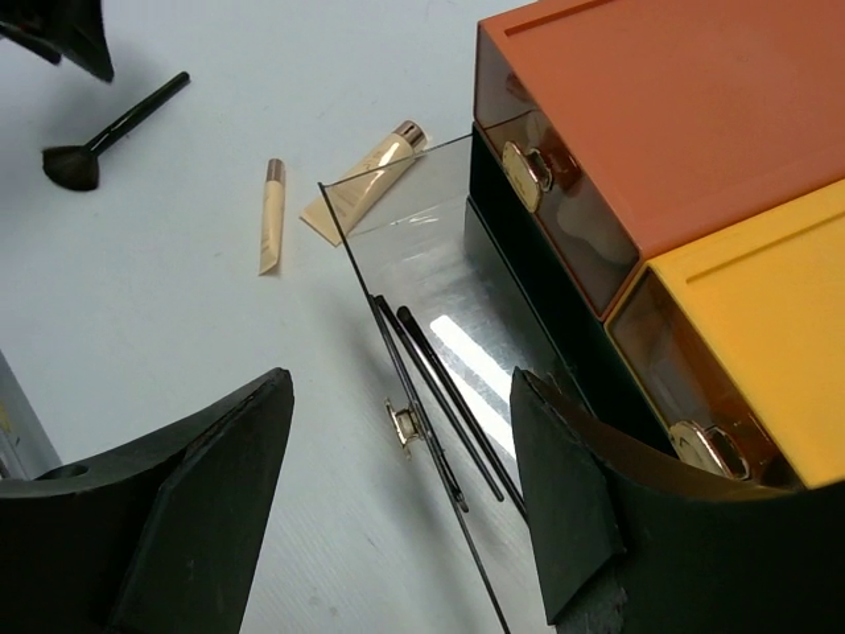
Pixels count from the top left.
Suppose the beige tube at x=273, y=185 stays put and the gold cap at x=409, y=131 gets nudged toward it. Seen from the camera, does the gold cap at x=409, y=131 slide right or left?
left
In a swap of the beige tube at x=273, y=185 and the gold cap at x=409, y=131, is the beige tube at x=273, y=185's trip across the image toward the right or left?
right
